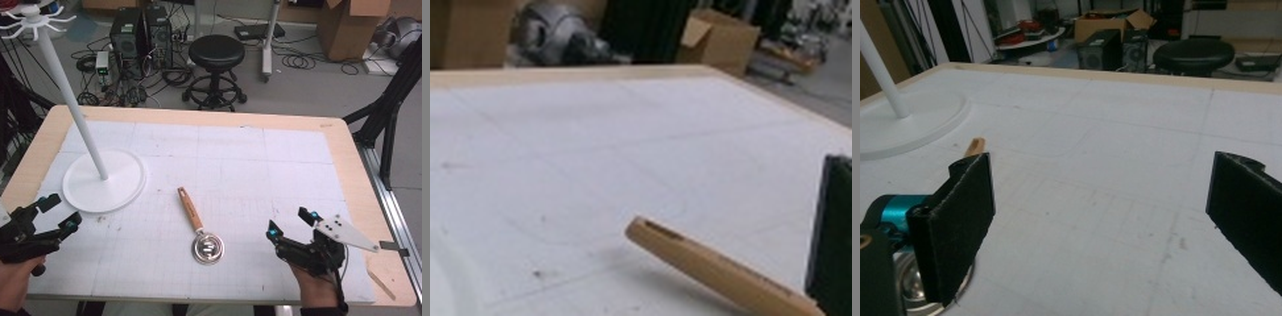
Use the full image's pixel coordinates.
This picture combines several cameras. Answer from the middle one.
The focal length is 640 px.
In the real scene, pixel (552, 119) and the wooden handle at (732, 282) are separated by 0.245 m, point to point.
Of pixel (735, 152) and pixel (638, 282), the one with the larger depth is pixel (735, 152).
Measured from the camera, the closer of the wooden handle at (732, 282) and pixel (794, 169) is the wooden handle at (732, 282).
The real-world distance between pixel (735, 152) and pixel (638, 282) is approximately 0.257 m.
The distance from the camera to pixel (832, 22) comes out to 5.109 m.
Pixel (791, 60) has a depth from the camera of 3.963 m.
The z-distance from the camera to pixel (552, 119) is 0.535 m.
Looking through the camera, pixel (452, 45) is about 2.294 m away.
